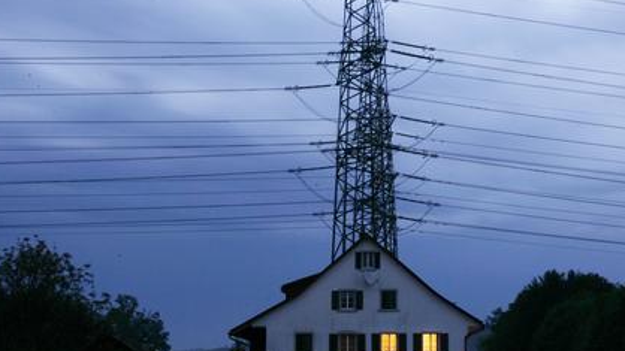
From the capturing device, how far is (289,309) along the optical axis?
72.7 m

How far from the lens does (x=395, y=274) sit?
72457 mm

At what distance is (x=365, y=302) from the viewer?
7264 cm

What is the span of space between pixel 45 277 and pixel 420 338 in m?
27.5

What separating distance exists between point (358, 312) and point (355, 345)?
2.24 metres

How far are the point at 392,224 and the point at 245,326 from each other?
12467 mm

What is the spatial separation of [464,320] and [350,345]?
8.02 metres

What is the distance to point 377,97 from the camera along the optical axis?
6633 centimetres

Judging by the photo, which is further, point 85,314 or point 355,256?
point 355,256

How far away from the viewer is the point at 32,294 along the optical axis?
55.4 m

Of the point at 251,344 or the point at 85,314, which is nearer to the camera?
the point at 85,314

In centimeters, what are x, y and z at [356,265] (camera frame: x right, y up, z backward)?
(299, -607, -7196)

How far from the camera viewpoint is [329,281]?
72.7 m

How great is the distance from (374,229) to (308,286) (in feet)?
23.0

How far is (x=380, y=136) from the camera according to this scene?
216 ft

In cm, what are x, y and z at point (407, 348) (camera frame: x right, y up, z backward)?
(644, -1177, -7204)

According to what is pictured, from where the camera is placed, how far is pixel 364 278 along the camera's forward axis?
7225cm

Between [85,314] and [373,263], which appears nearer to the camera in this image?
[85,314]

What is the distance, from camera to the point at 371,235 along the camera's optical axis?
6951 cm

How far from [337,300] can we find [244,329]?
681cm

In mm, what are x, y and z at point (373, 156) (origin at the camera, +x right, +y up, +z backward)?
(3725, 1192, -65261)
